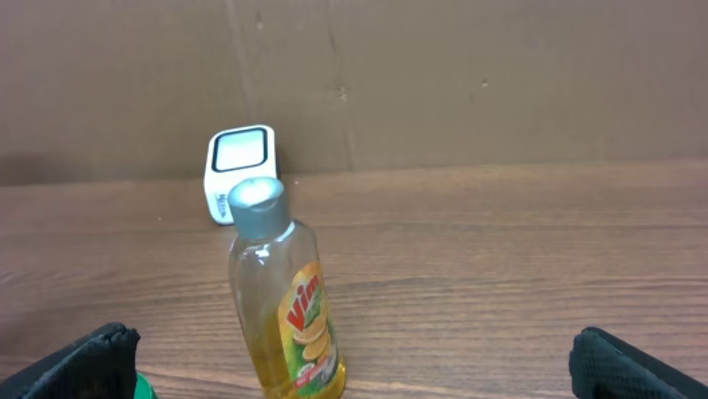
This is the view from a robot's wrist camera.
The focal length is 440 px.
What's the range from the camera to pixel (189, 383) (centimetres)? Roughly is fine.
33 centimetres
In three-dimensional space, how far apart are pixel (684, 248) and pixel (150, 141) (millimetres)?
739 millimetres
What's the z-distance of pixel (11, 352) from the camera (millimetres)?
395 millimetres
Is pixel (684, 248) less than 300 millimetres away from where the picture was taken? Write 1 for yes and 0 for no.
0
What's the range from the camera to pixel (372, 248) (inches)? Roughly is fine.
18 inches
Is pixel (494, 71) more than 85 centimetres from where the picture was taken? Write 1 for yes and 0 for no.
0
